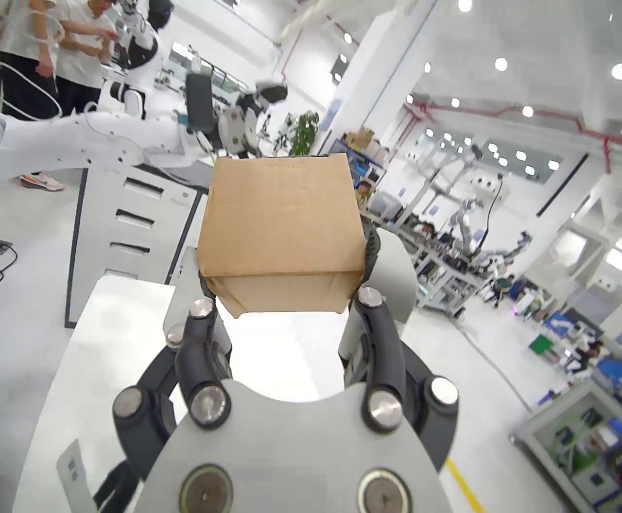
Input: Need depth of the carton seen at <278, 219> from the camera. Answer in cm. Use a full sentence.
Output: The carton seen at <278, 219> sits 10.8cm from the camera.
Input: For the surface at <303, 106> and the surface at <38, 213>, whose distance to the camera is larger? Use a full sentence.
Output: Between the surface at <38, 213> and the surface at <303, 106>, the one that lies farther from the camera is the surface at <303, 106>.
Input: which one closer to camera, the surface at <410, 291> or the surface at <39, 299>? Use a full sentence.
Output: Depth-wise, of the surface at <410, 291> and the surface at <39, 299>, the nearer is the surface at <410, 291>.
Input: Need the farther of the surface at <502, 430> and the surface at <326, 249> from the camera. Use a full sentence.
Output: Looking at the surface at <502, 430> and the surface at <326, 249>, the one further back is the surface at <502, 430>.
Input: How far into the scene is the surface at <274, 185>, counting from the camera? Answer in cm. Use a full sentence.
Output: The estimated depth of the surface at <274, 185> from the camera is 11.6cm.
